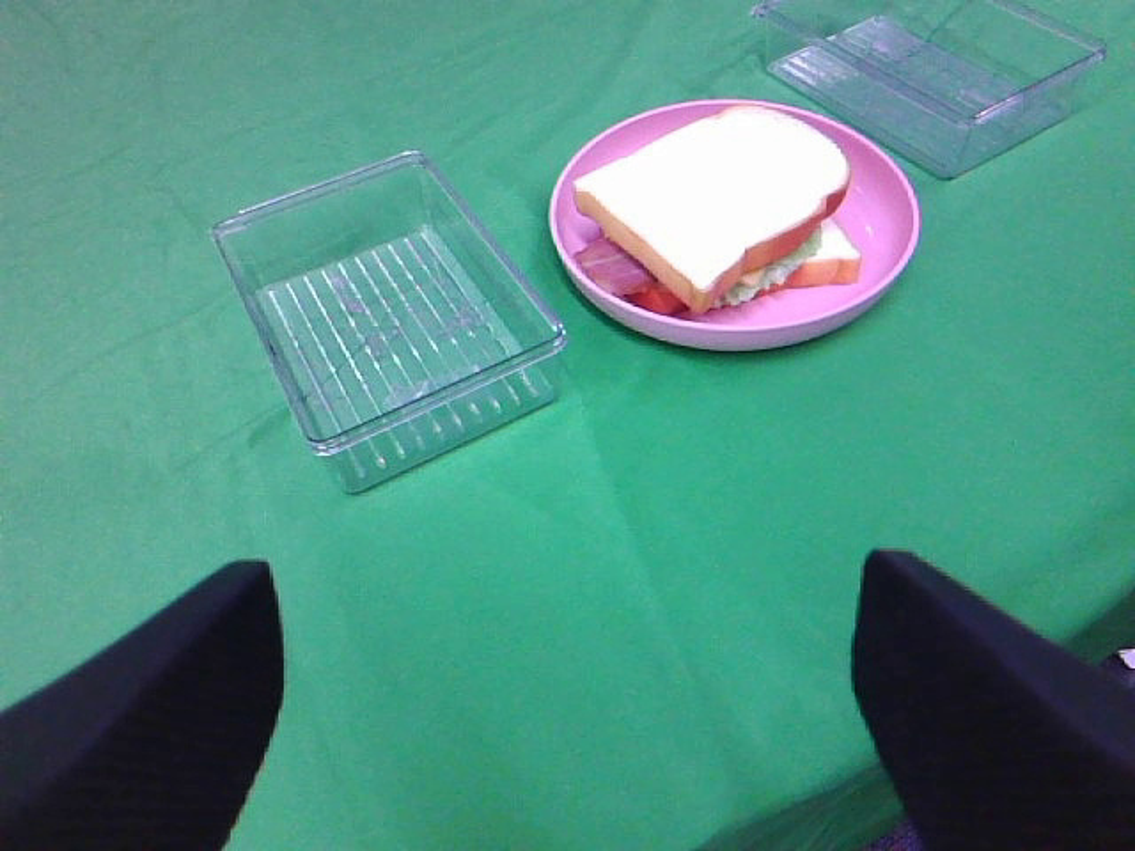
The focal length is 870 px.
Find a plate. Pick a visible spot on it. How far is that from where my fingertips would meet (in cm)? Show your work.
Where the fingertips would meet: at (563, 616), depth ≈ 12.1 cm
Plate: at (876, 213), depth ≈ 52.3 cm
Forward = object depth - fingertip depth = 52.3 - 12.1 = 40.2 cm
Right of the fingertips ≈ 18.6 cm
Down from the fingertips ≈ -13.5 cm
Total distance = √(forward² + right² + down²) = √(40.2² + 18.6² + (-13.5)²) = 46.3 cm
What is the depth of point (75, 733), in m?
0.076
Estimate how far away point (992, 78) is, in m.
0.626
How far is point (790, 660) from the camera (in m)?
0.367
